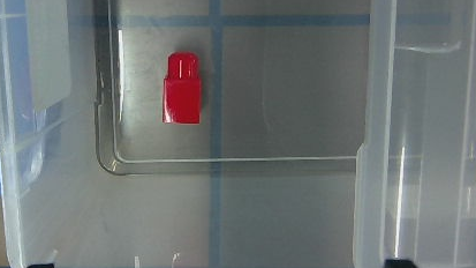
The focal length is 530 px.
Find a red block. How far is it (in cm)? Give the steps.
Position in the image: (183, 87)
Edges: (182, 52), (182, 123)
Size in the image = 123 - 52 = 71 px
Physical size: about 6.0 cm
Depth = focal length * physical size / size in the image = 530 * 6.0 / 71 = 44.8 cm
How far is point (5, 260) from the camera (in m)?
0.51
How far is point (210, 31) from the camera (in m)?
0.47
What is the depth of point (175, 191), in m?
0.49
